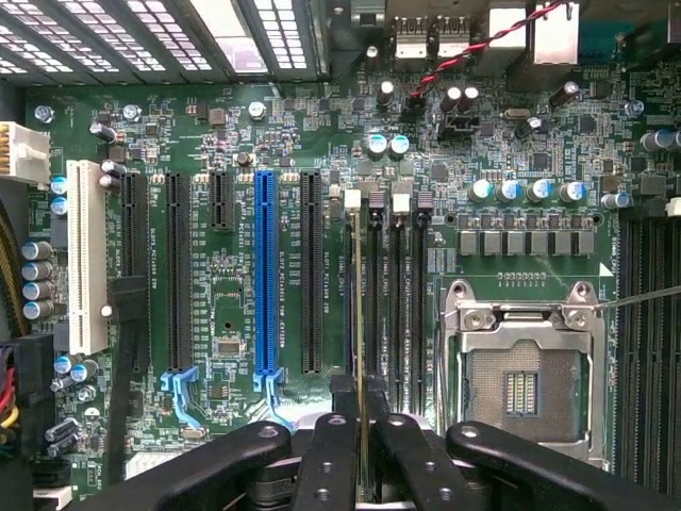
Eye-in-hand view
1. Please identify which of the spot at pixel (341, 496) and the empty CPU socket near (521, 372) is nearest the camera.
The spot at pixel (341, 496) sits closer.
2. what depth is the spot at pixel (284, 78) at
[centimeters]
Roughly 19.1 centimeters.
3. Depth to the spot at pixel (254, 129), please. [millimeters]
It's roughly 195 millimeters from the lens.
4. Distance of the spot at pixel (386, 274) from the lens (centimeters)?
The spot at pixel (386, 274) sits about 19.3 centimeters away.
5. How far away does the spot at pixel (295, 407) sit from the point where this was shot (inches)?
The depth is 7.8 inches.
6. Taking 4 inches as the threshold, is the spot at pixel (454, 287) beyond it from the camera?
Yes
